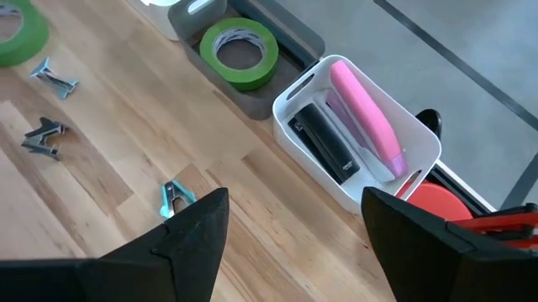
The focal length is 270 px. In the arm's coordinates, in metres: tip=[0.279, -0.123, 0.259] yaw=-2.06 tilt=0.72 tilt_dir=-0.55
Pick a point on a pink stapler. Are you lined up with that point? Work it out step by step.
Pink stapler: at (350, 101)
Going straight down, the gripper lands at: (270, 237)
Gap right in the image: about 0.102 m
Gap up in the image: about 0.169 m
Image right, in the arm's axes = (cos(yaw), sin(yaw)) = (cos(-2.06), sin(-2.06)) = (-0.470, -0.883)
Image up, in the arm's axes = (-sin(yaw), cos(yaw)) = (0.883, -0.470)
Move = gap right * image right + gap up * image up = 0.102 * (-0.470, -0.883) + 0.169 * (0.883, -0.470) = (0.101, -0.169) m
Goal = tip + move = (0.279, -0.123) + (0.101, -0.169) = (0.380, -0.292) m
Distance to move = sqrt(0.101^2 + (-0.169)^2) = 0.197 m
Lined up (within 0.02 m)? 0.197 >= 0.02, so no
